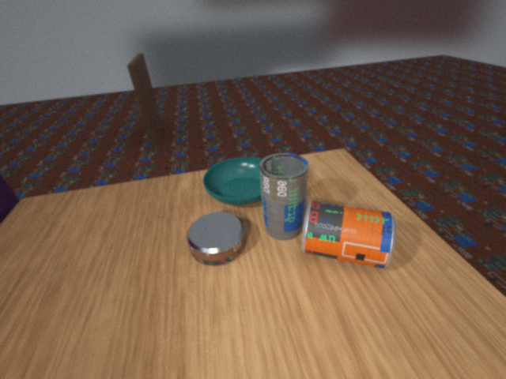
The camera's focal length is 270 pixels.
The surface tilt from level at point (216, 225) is 0 deg.
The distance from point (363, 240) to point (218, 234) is 7.6 inches.
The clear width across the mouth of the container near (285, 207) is 2.3 inches.
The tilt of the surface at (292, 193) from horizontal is 89 deg.
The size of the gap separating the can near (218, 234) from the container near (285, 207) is 1.3 inches.
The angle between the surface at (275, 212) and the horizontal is 88 deg.
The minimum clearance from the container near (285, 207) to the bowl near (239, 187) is 0.8 inches.
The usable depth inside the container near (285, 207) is 4.4 inches.
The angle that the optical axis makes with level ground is 35 deg.
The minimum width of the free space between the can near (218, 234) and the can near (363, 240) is 3.3 inches.
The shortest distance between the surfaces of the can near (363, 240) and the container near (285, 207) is 0.2 inches.
